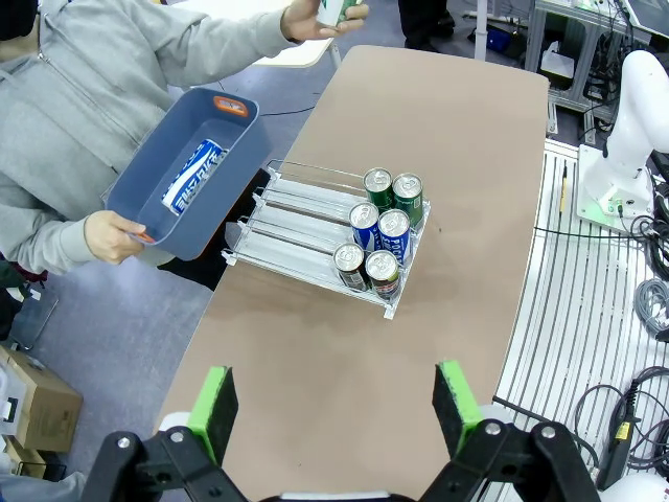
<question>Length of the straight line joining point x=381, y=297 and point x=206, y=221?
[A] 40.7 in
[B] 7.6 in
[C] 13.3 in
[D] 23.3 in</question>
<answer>[C]</answer>
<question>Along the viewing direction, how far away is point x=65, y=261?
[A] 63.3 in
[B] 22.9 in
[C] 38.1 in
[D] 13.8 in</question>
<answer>[B]</answer>
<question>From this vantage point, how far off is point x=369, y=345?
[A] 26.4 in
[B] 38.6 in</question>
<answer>[A]</answer>
